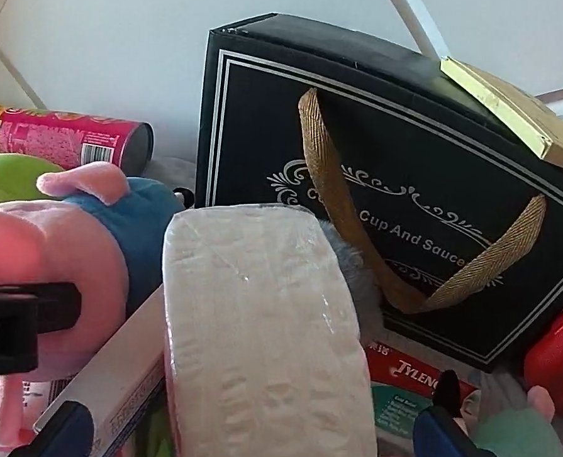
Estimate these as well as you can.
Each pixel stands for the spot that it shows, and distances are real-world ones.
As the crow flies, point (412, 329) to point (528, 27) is 26.8 centimeters.
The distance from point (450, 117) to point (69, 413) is 20.9 centimeters.
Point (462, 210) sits 21.2 centimeters from the camera.
